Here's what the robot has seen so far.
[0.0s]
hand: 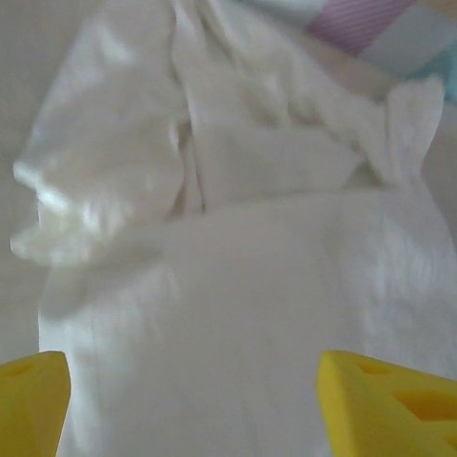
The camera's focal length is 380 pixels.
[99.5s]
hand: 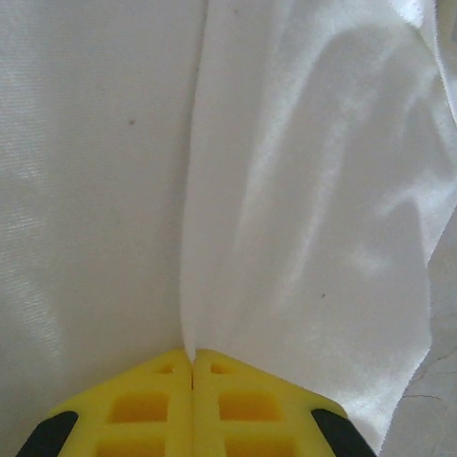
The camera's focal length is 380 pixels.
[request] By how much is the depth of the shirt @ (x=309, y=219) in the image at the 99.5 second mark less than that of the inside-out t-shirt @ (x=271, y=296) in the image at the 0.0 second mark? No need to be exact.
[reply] 8 inches
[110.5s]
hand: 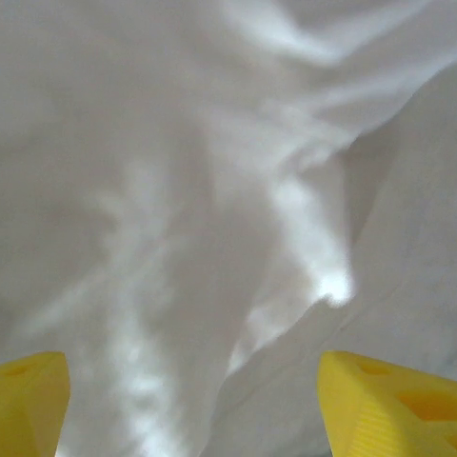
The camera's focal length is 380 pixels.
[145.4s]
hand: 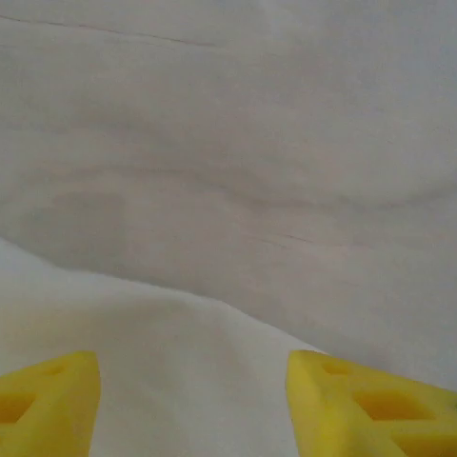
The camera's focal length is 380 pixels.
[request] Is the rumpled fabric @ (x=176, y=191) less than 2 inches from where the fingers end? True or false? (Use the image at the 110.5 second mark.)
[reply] false
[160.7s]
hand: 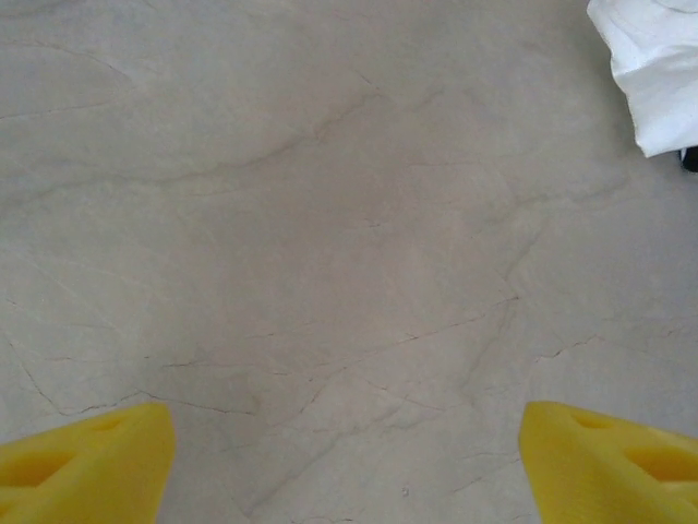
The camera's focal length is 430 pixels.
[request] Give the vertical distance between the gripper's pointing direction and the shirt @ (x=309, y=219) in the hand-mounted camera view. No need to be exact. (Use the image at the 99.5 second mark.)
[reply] 1 inch up
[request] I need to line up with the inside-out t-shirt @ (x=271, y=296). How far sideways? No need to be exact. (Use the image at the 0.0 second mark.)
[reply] 3 inches right
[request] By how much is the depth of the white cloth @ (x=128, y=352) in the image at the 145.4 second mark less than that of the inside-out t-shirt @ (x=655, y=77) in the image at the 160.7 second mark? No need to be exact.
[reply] 10 inches
